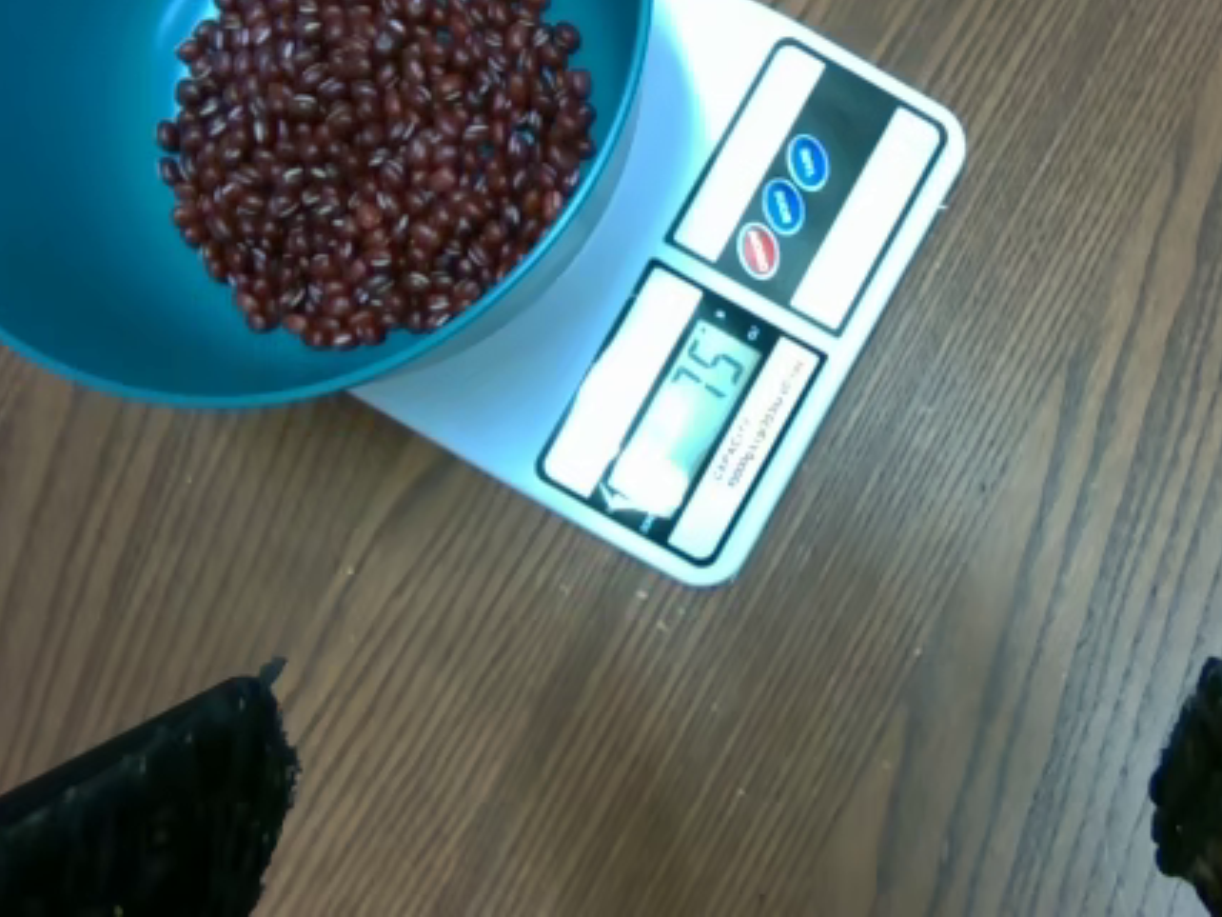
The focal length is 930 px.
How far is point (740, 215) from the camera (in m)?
0.258
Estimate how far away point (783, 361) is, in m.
0.257
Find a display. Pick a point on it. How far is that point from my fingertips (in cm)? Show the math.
Where the fingertips would meet: pixel (735, 733), depth ≈ 9.5 cm
Display: pixel (703, 384), depth ≈ 25.6 cm
Ahead = object depth - fingertip depth = 25.6 - 9.5 = 16.1 cm
Right of the fingertips ≈ -1.0 cm
Down from the fingertips ≈ -3.9 cm
Straight-line distance = sqrt(ahead^2 + right^2 + down^2) = sqrt(16.1^2 + (-1.0)^2 + (-3.9)^2) = 16.6 cm
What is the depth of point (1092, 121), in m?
0.276
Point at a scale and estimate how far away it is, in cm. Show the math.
Location: (635, 401)
Edges: (538, 499), (805, 30)
Size in pixels = sqrt((805 - 538)^2 + (499 - 30)^2) = 540 px
Actual size ≈ 15.1 cm
Depth = focal length * actual size / size in pixels = 930 * 15.1 / 540 = 26.0 cm
